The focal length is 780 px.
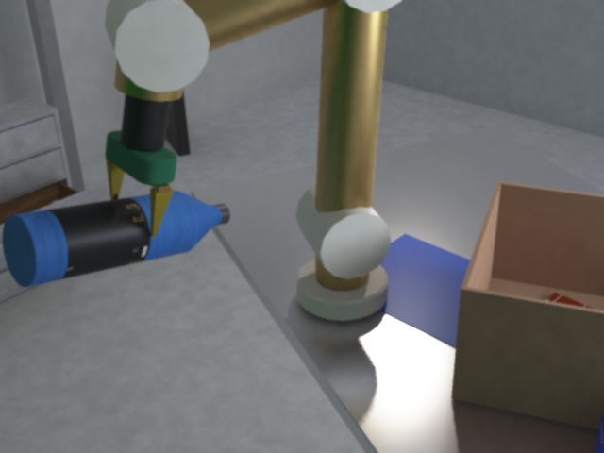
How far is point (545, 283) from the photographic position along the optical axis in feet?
3.960

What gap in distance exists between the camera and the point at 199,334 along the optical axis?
102.66 inches

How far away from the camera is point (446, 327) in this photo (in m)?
1.134

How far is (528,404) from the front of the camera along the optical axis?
963mm

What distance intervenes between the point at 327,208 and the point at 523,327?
32.7 cm

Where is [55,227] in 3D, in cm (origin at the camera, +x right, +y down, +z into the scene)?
(-29.2, 0.2, 93.7)

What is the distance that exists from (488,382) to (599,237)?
0.321m

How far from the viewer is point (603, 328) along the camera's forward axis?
0.876 metres

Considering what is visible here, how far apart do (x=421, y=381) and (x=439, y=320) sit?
13.9 cm

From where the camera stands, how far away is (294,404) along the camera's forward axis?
7.545 ft

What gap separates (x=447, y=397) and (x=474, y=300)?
16.0 centimetres

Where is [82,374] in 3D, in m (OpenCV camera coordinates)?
(-0.681, 0.459, 2.451)

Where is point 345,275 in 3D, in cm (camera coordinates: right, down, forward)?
(6.3, 7.0, 112.3)

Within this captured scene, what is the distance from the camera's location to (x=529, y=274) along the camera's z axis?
1.209 meters

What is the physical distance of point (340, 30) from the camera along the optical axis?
0.979 metres

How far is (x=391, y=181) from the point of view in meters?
1.556
